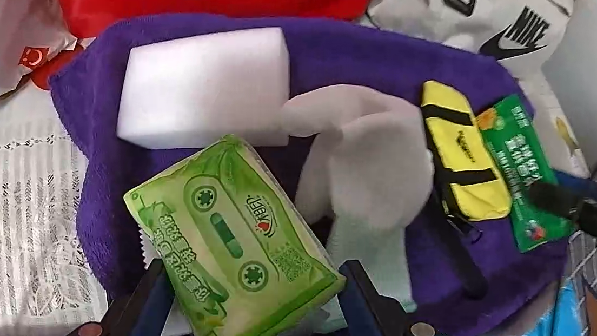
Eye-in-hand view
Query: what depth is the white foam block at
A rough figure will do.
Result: 6 inches
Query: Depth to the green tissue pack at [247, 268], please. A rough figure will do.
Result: 4 inches
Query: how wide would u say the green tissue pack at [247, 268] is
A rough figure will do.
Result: 2 inches
